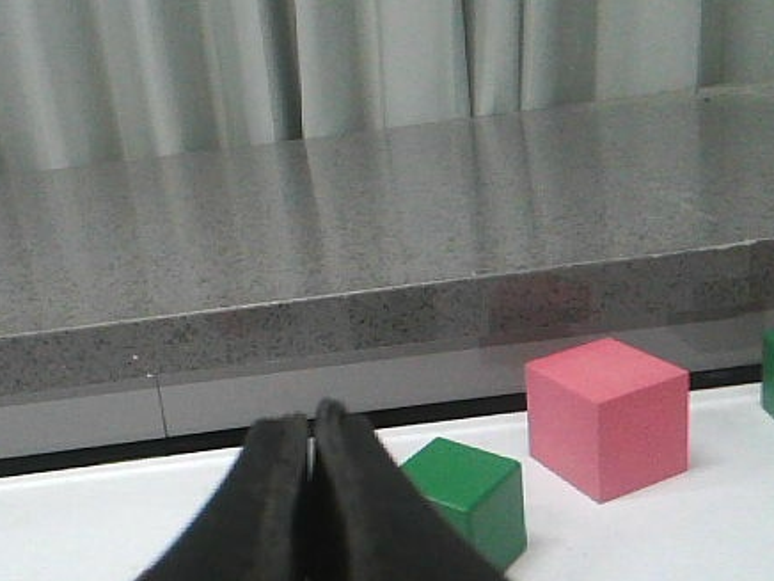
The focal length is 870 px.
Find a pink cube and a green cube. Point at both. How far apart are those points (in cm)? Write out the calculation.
Pink cube: at (609, 404), depth ≈ 44.7 cm
Green cube: at (474, 487), depth ≈ 40.6 cm
Difference in the image plane ≈ 8.3 cm
Depth difference = 44.7 − 40.6 = 4.1 cm
Straight-line distance = √(difference in the image plane² + depth difference²) = √(8.3² + 4.1²) = 9.3 cm
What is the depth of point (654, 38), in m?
1.151
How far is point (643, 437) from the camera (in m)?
0.463
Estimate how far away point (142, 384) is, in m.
0.555
